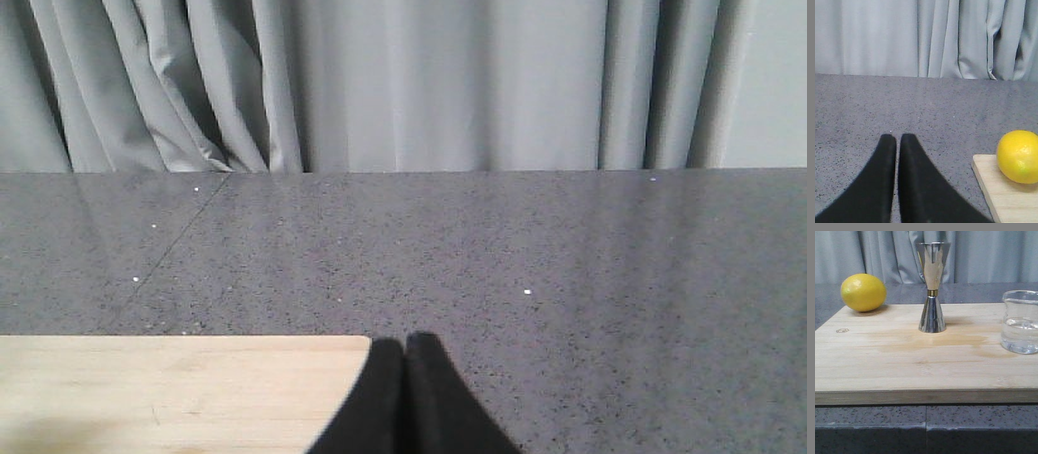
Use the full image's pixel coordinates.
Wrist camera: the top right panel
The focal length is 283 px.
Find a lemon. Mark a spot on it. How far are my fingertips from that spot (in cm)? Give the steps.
Where the fingertips would meet: at (897, 154), depth ≈ 11.6 cm
Lemon: at (1023, 156), depth ≈ 35.2 cm
Ahead = object depth − fingertip depth = 35.2 − 11.6 = 23.6 cm
Right of the fingertips ≈ 15.4 cm
Down from the fingertips ≈ 6.9 cm
Total distance = √(ahead² + right² + down²) = √(23.6² + 15.4² + 6.9²) = 29.0 cm
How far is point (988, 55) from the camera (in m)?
0.71
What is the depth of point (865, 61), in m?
0.72
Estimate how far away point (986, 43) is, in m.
0.69
